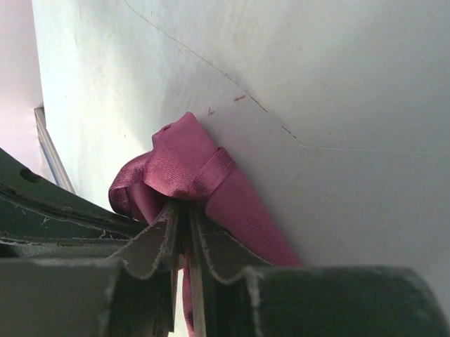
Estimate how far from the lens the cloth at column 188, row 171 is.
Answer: about 0.119m
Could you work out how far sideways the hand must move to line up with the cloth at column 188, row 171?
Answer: 0.002m to the right
